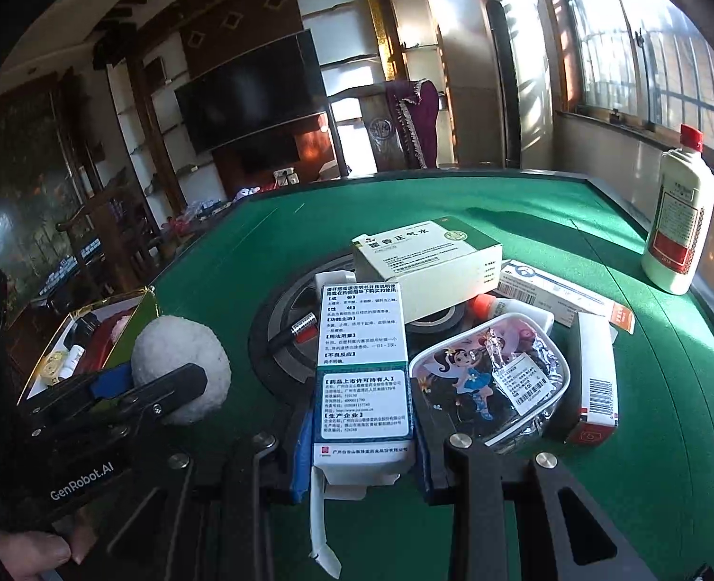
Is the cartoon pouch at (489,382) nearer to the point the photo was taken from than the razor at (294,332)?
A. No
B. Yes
B
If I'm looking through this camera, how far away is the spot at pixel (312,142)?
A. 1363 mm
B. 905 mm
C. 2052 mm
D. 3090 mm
C
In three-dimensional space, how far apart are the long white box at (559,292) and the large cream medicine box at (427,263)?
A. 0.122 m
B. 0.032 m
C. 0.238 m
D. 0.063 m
A
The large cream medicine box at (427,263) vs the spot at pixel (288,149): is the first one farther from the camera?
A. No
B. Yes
A
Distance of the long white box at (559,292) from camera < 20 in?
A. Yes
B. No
A
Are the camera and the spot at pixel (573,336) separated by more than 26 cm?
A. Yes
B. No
B
